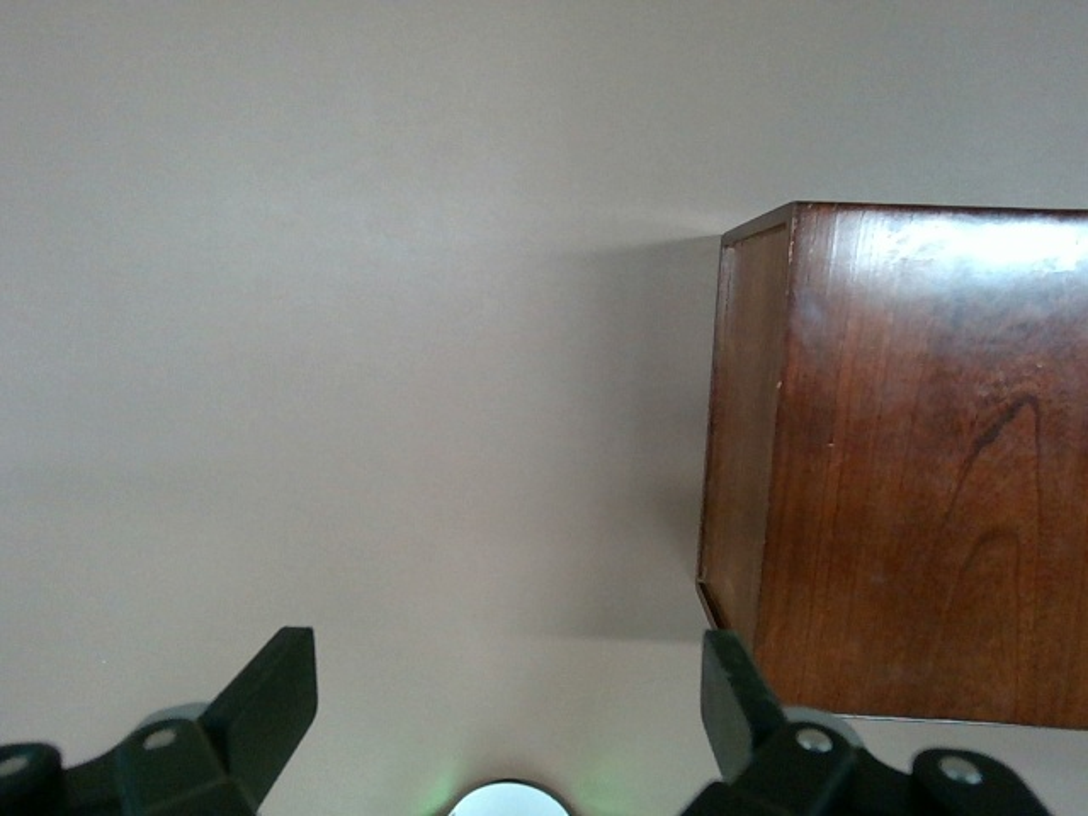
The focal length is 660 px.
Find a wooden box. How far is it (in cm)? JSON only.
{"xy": [918, 458], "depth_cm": 42.2}
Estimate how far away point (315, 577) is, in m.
0.685
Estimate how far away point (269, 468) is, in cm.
66.8
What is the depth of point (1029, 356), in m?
0.408
